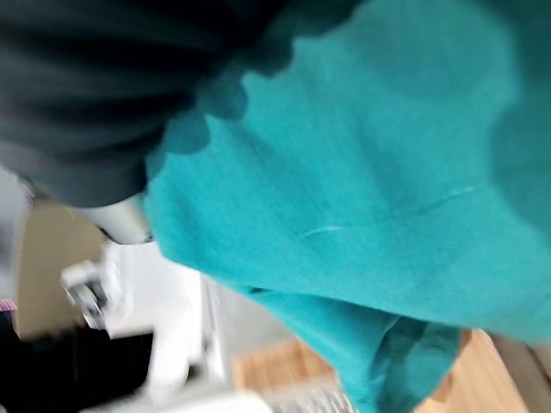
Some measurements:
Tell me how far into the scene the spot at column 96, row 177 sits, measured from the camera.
0.077 m
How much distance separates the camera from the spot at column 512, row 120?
0.076 m
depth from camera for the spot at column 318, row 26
0.056 m
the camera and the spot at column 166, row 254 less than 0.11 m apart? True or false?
true
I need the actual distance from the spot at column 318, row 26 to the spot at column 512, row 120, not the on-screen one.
0.066 m
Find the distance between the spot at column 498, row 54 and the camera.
0.072 m
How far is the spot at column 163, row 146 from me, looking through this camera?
0.075 m
